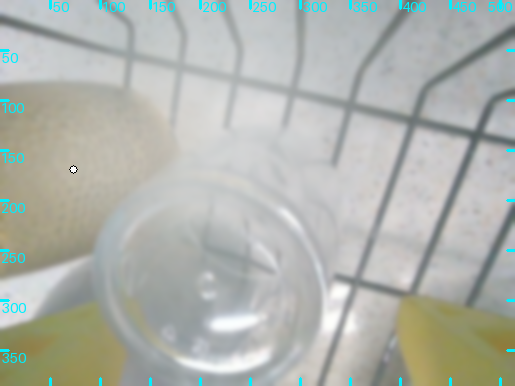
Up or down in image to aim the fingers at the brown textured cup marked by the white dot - up
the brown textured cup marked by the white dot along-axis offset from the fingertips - 1.6 centimetres
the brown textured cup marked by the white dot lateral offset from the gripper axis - left by 5.5 centimetres
